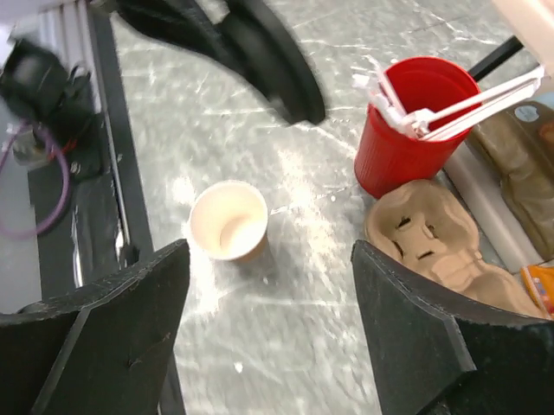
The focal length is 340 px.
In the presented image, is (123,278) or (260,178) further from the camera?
(260,178)

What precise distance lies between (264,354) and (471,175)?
0.346 meters

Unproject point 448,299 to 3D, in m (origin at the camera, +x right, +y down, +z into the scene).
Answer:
(0.041, 0.023, 0.083)

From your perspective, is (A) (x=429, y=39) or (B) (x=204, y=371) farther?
(A) (x=429, y=39)

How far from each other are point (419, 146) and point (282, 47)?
0.214 metres

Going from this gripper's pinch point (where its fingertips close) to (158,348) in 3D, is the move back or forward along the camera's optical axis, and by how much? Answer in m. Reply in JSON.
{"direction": "back", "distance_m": 0.037}

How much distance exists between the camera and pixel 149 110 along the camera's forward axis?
550 millimetres

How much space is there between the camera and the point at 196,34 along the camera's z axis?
194mm

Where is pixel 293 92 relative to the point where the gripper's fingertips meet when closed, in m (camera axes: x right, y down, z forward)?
(0.011, -0.078, 0.030)

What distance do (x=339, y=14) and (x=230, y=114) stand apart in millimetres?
269

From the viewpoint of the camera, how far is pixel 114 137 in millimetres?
540

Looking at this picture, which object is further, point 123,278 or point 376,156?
point 376,156

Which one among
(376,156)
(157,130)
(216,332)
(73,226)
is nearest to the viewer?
(376,156)

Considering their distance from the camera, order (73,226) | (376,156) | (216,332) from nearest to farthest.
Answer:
1. (376,156)
2. (216,332)
3. (73,226)

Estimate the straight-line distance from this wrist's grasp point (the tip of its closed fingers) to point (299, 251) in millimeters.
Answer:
302

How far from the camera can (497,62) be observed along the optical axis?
42.5cm

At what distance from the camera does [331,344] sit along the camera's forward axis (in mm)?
404

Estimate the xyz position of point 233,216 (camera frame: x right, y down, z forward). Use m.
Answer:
(-0.069, 0.015, 0.464)

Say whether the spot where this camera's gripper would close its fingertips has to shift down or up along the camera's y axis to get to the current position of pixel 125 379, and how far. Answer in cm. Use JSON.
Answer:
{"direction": "down", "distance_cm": 2.7}

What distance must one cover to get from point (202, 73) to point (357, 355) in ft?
1.592

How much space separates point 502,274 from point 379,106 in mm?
220

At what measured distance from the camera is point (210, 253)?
36.2 cm

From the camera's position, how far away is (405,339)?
0.087 meters

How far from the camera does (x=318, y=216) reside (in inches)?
18.20

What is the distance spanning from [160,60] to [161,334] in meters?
0.582

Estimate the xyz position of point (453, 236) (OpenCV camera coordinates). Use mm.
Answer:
(192, 35, 384)

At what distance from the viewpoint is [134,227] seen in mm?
481
